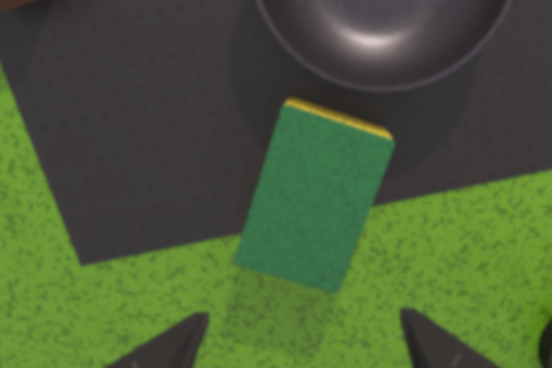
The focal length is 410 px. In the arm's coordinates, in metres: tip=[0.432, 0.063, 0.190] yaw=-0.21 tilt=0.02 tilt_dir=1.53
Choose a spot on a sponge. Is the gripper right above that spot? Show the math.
Sponge: at (314, 195)
Going straight down, the gripper lands at: (313, 215)
Offset right in the picture ≈ 0.001 m
Offset up in the picture ≈ 0.014 m
Picture right, in the arm's axes = (cos(yaw), sin(yaw)) = (cos(-0.21), sin(-0.21)) = (0.978, -0.208)
Picture up, in the arm's axes = (-sin(yaw), cos(yaw)) = (0.208, 0.978)
Move = offset right × picture right + offset up × picture up = 0.001 × (0.978, -0.208) + 0.014 × (0.208, 0.978) = (0.004, 0.013) m
New position = tip + move = (0.432, 0.063) + (0.004, 0.013) = (0.436, 0.076) m
Distance to move = √(0.004² + 0.013²) = 0.014 m
Lined up (within 0.02 m)? 0.014 < 0.02, so yes
